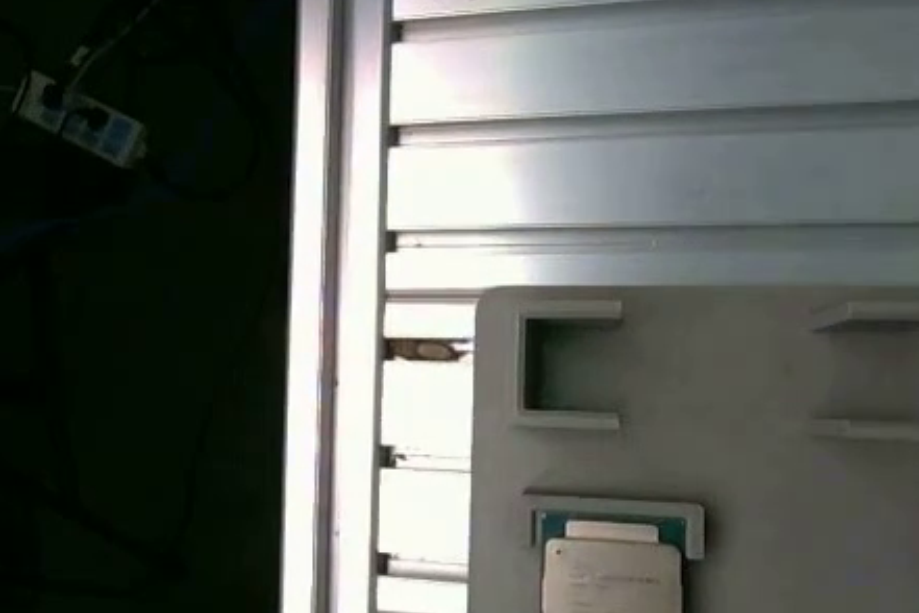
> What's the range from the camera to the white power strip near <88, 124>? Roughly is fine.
Around 1.24 m.
